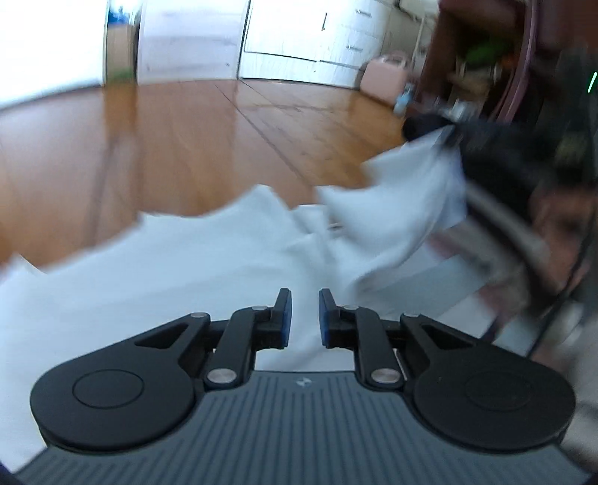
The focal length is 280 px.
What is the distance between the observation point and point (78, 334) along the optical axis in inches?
6.97

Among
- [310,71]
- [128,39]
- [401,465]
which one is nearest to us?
[401,465]

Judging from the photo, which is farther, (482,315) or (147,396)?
(482,315)

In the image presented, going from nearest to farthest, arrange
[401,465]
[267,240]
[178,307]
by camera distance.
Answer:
1. [401,465]
2. [178,307]
3. [267,240]

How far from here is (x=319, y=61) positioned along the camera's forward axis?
1118mm

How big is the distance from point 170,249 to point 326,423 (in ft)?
0.91

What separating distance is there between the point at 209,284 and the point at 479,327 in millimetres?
317

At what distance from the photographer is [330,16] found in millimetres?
966

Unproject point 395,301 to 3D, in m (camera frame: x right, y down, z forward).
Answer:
(0.101, 0.070, 0.293)

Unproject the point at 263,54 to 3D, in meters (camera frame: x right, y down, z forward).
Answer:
(-0.182, -0.799, 1.005)

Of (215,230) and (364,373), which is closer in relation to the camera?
(364,373)

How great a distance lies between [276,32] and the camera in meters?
0.95

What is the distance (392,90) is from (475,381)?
1424 mm

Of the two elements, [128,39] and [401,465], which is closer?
[401,465]

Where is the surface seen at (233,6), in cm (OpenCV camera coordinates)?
(-29.2, -94.2, 79.8)

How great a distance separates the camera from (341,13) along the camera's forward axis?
0.97 m

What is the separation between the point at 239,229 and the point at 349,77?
124.7cm

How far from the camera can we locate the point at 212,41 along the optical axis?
0.88 meters

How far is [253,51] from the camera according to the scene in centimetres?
97.9

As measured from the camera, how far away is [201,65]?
934 mm

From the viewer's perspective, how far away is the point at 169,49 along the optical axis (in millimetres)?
827

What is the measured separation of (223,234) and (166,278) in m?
0.09

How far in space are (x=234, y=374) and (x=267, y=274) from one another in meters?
0.23
